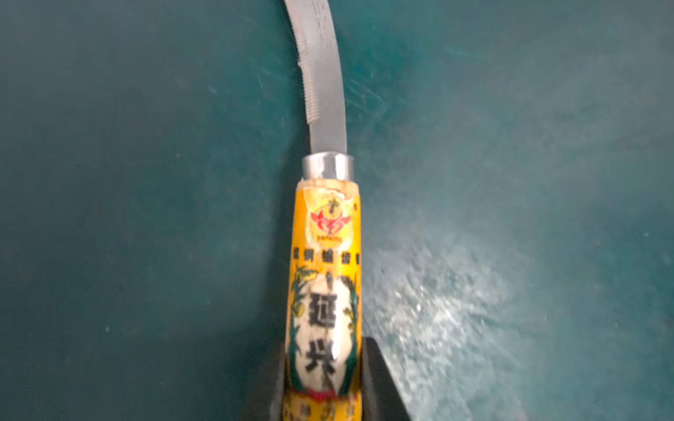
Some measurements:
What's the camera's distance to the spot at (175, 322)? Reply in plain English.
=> The distance from the camera to the spot at (175, 322) is 91 mm.
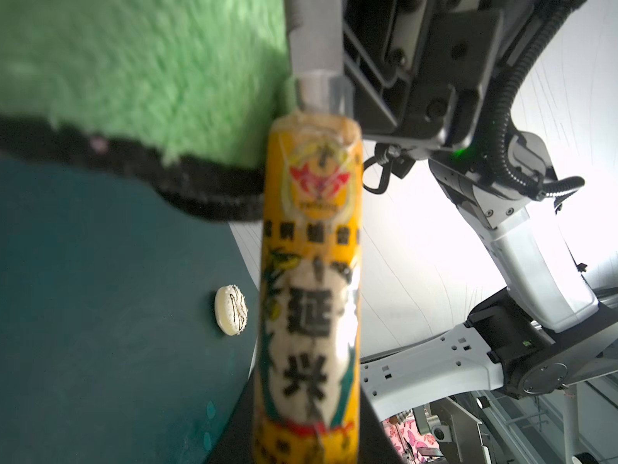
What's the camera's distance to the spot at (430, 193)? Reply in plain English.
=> The distance from the camera to the spot at (430, 193) is 614 mm.
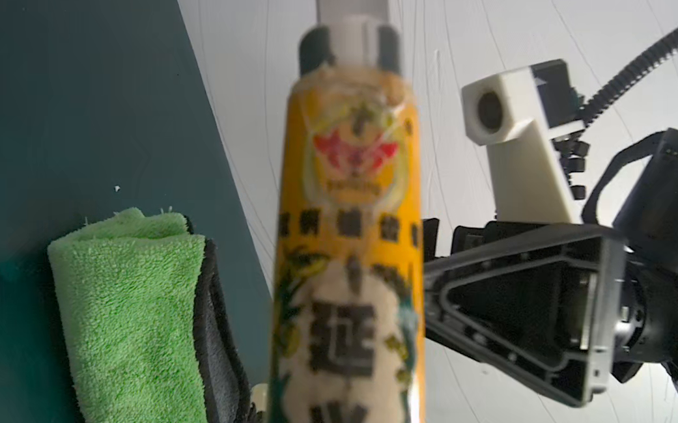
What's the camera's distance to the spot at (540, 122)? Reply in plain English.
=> The distance from the camera to the spot at (540, 122) is 212 mm.
